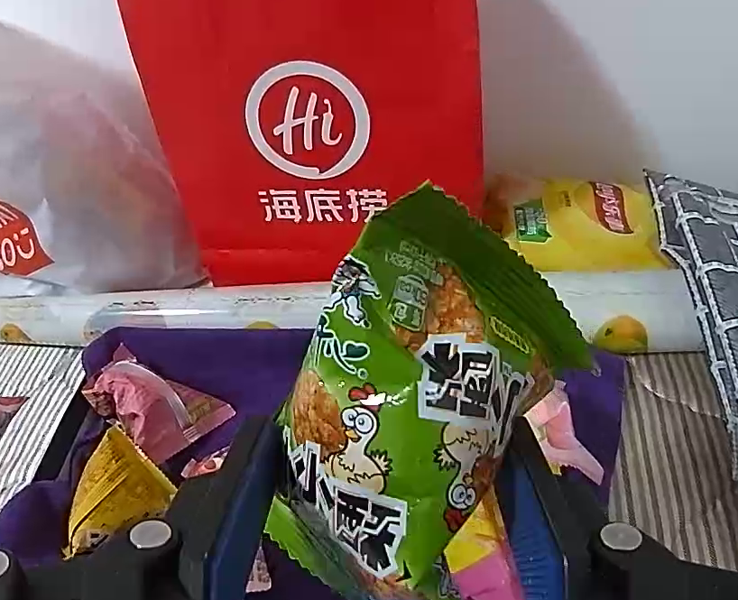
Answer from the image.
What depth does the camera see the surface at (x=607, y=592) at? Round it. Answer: 0.07 metres
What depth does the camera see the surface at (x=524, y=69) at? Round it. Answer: 0.42 metres
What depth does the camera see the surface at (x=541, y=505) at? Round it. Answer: 0.08 metres
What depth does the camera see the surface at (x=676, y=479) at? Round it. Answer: 0.29 metres
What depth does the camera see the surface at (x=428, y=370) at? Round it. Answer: 0.09 metres
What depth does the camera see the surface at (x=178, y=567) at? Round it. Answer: 0.07 metres
